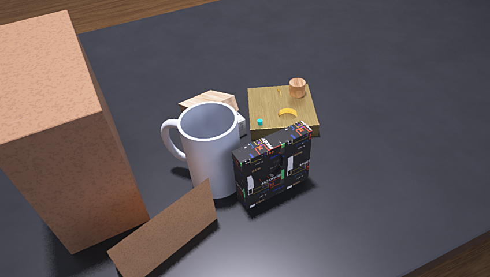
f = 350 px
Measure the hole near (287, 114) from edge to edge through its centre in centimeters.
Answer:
3 centimeters
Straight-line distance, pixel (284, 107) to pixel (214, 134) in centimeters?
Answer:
13 centimeters
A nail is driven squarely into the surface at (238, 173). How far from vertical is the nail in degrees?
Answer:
90°
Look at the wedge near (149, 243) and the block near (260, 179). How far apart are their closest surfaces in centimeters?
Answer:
3 centimeters
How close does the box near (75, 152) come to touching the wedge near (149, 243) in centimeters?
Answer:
2 centimeters
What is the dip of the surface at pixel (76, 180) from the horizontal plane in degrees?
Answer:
90°
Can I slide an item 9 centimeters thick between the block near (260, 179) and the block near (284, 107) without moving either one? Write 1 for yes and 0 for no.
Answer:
0
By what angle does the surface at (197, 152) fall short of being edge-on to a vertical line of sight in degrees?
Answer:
0°
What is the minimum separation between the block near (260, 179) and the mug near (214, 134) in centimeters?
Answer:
1 centimeter
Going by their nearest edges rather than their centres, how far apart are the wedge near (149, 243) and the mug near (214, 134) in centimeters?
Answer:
1 centimeter
